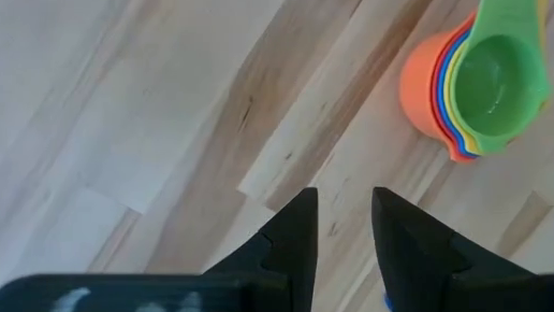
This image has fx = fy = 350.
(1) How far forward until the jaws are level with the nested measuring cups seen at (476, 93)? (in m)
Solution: 0.137
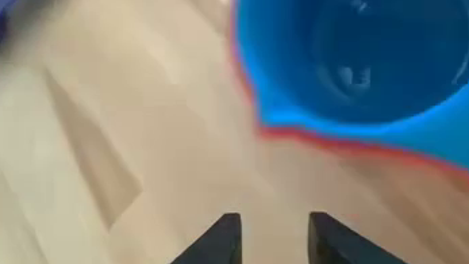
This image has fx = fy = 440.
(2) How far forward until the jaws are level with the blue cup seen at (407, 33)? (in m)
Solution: 0.072
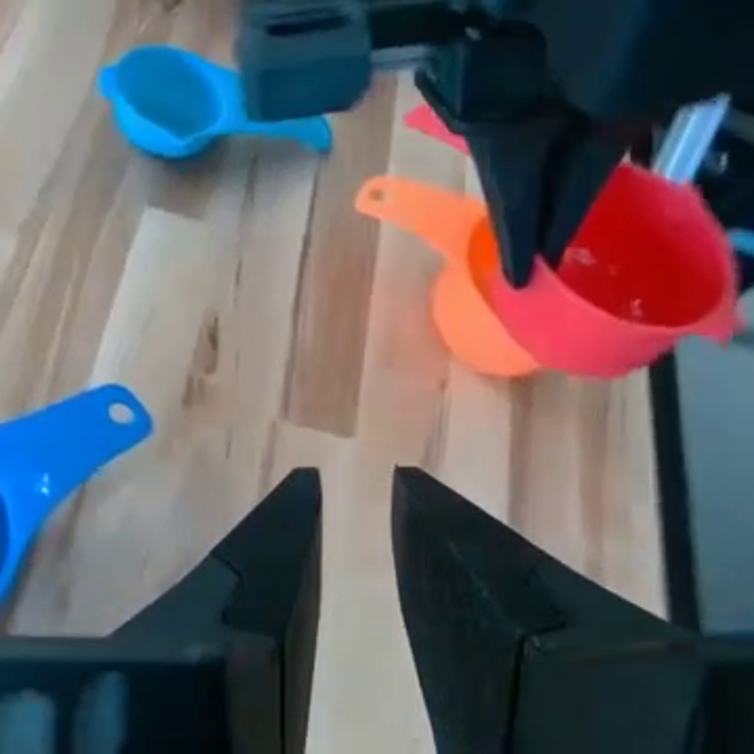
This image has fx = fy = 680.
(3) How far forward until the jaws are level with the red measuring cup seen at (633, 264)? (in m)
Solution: 0.176
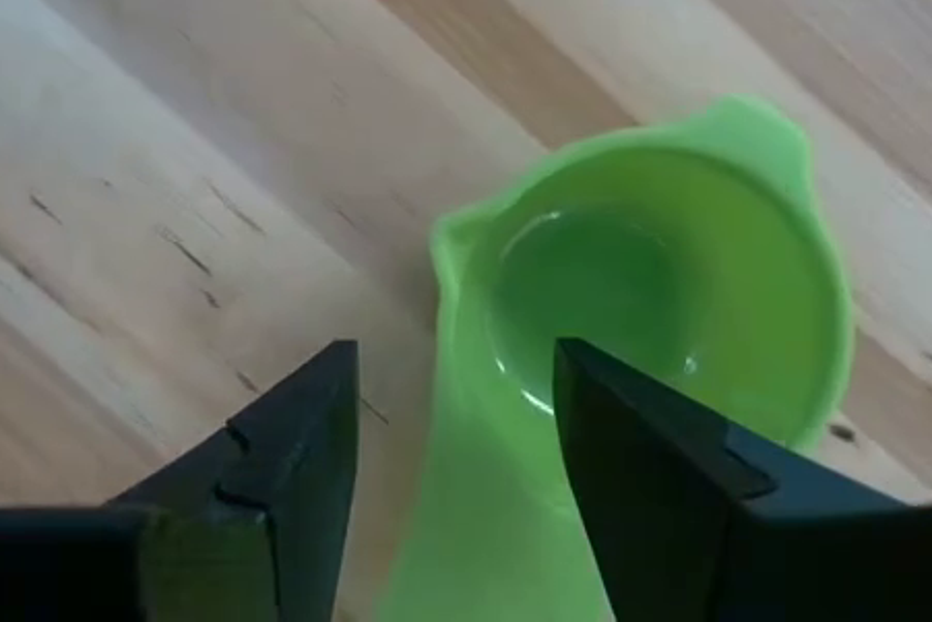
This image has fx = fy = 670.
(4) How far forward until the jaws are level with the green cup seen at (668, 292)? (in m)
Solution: 0.029
